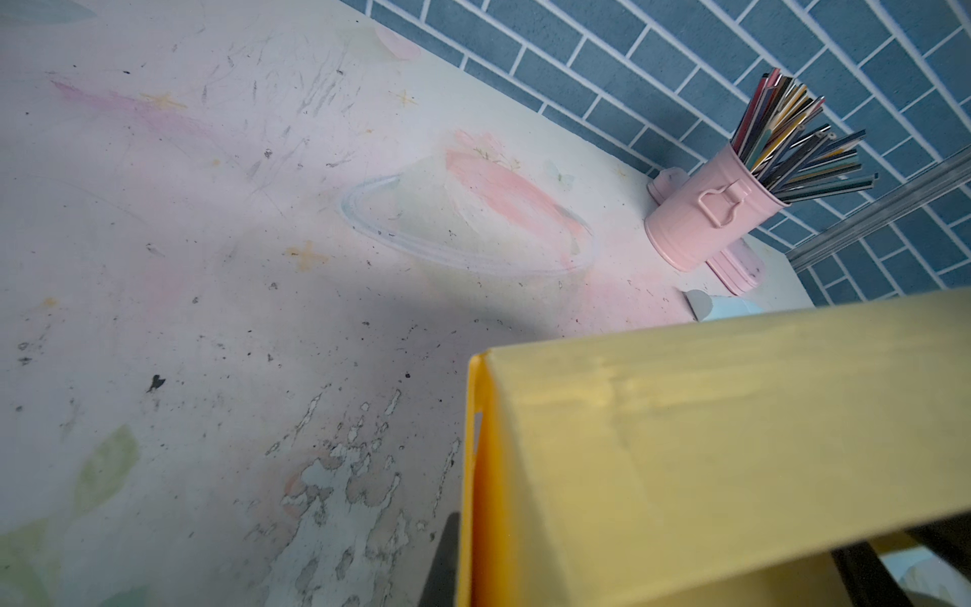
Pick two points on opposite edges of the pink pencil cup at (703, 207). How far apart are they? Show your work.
Physical span ~ 8.6 cm
Opposite edges: (683, 184), (733, 241)
Apparent span = sqrt((733 - 683)**2 + (241 - 184)**2) = 76 px
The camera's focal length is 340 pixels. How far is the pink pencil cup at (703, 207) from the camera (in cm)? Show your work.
Depth = focal length * physical span / apparent span = 340 * 8.6 / 76 = 38.5 cm
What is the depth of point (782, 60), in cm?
44.6
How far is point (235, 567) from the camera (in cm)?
14.3
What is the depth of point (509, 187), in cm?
36.2
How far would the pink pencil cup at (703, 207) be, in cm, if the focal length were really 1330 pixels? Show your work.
Depth = focal length * physical span / apparent span = 1330 * 8.6 / 76 = 150.5 cm
